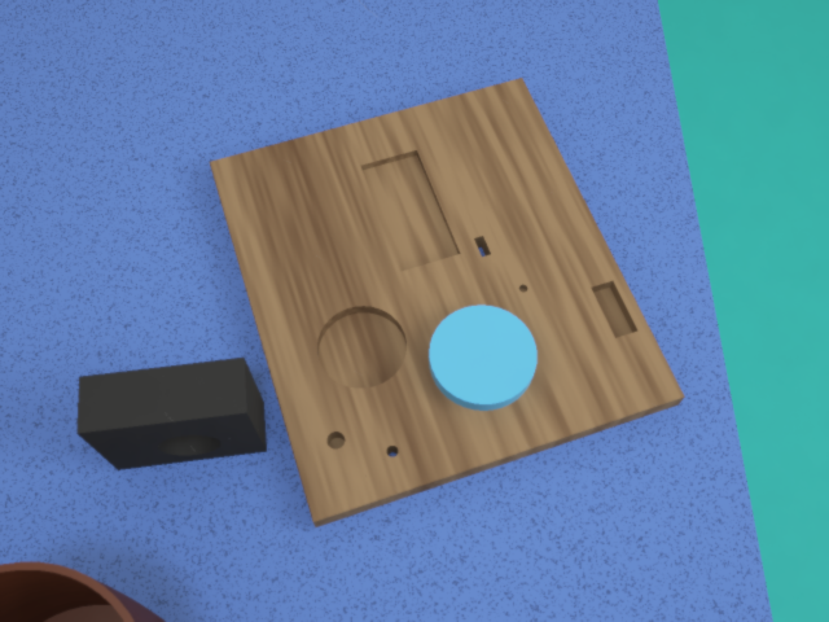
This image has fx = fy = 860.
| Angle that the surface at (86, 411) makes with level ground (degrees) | 0 deg |
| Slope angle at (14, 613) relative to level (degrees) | 88 deg |
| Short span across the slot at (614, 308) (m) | 0.012 meters |
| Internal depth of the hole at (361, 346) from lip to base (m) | 0.008 meters |
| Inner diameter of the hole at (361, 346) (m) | 0.043 meters |
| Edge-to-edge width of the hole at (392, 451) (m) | 0.005 meters |
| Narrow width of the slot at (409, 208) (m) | 0.032 meters |
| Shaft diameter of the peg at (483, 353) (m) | 0.051 meters |
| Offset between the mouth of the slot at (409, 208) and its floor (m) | 0.005 meters |
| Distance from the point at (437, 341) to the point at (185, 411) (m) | 0.120 meters |
